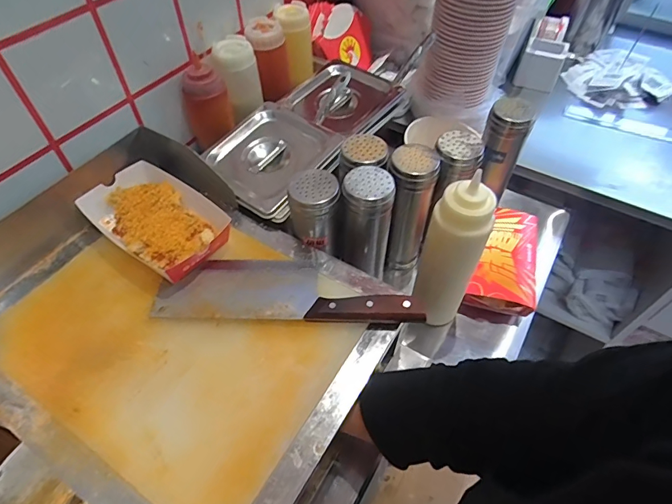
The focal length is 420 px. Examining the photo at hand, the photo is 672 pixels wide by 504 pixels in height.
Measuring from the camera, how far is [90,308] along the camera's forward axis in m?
0.471

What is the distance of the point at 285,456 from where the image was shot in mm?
385

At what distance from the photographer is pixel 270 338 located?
0.451m

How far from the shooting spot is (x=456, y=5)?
66.5 cm

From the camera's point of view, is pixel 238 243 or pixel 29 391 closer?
pixel 29 391

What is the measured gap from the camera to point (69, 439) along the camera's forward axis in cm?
39.1

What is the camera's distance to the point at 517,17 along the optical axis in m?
0.708

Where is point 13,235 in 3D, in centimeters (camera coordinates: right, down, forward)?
(-39.4, -2.1, 51.3)

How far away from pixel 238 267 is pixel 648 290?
81.2 centimetres

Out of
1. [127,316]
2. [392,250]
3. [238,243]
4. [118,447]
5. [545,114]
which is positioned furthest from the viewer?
[545,114]

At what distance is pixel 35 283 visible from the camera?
1.649 ft

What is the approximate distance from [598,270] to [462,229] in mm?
611

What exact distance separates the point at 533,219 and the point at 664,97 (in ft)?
1.452

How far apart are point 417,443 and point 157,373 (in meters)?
0.270

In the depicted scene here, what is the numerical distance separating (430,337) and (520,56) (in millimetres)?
601

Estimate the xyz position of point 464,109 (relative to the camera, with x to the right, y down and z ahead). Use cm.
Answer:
(22.6, -25.0, 73.6)

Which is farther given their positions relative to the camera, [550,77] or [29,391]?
[550,77]

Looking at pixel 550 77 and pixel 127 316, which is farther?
pixel 550 77

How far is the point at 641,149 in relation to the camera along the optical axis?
76.9 cm

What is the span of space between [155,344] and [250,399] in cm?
12.3

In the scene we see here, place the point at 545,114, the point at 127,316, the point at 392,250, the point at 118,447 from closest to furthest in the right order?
the point at 118,447 → the point at 127,316 → the point at 392,250 → the point at 545,114

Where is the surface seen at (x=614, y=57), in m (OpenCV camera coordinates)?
(0.577, -0.402, 0.870)

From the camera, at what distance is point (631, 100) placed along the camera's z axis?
822 millimetres
